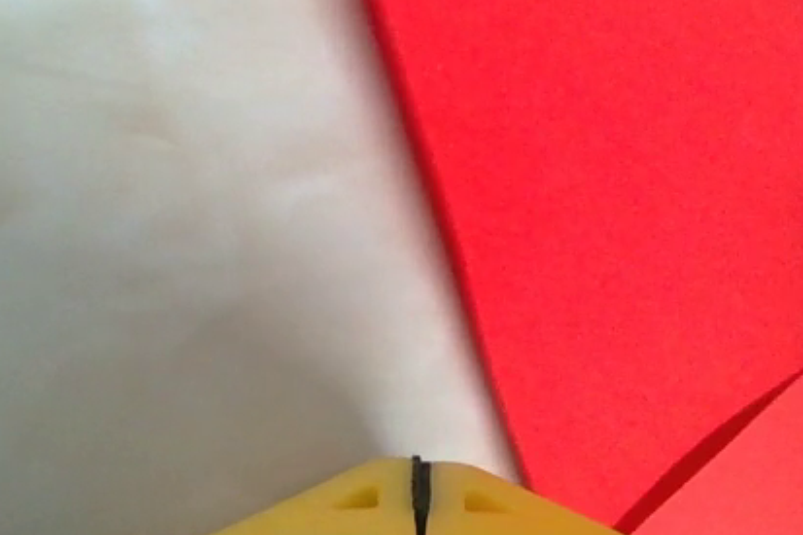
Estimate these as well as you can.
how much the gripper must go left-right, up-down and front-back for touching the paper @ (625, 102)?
right: 3.1 cm, up: 3.7 cm, forward: 4.7 cm
